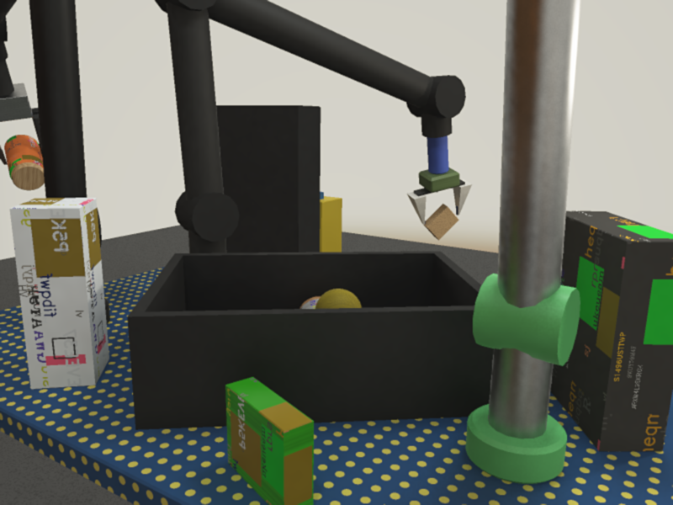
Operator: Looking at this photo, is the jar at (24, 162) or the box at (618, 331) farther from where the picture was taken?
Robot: the jar
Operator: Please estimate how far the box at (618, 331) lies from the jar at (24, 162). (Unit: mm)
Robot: 1162 millimetres
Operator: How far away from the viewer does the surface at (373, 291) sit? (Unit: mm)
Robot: 825 millimetres
